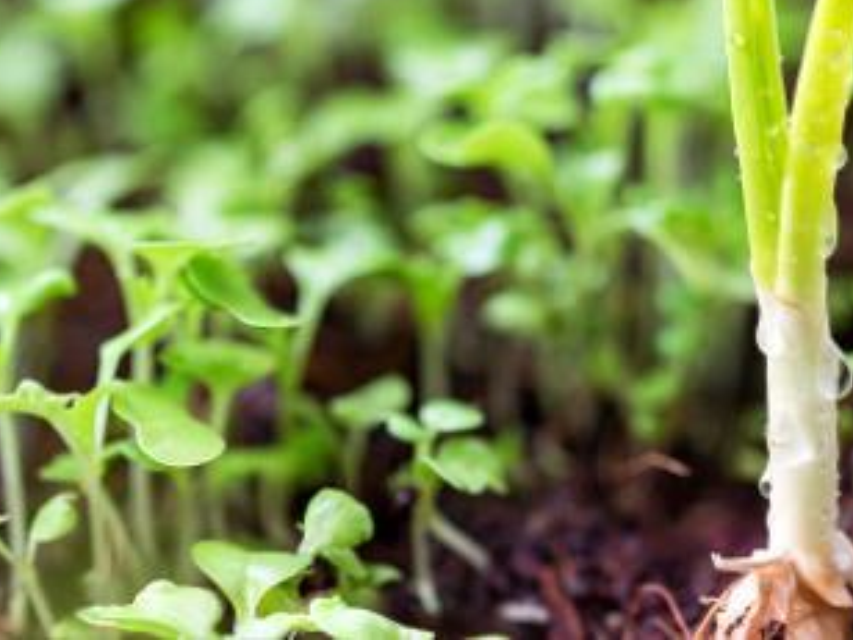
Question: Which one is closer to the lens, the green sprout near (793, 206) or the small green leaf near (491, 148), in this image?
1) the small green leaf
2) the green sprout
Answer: 2) the green sprout

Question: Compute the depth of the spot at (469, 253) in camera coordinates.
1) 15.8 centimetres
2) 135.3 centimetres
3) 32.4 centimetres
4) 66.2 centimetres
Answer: 3) 32.4 centimetres

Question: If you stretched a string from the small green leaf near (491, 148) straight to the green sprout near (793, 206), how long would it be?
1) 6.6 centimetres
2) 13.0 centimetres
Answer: 1) 6.6 centimetres

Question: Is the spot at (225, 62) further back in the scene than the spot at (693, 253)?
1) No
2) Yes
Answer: 2) Yes

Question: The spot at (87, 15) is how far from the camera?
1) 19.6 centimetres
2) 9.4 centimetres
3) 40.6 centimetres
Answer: 3) 40.6 centimetres

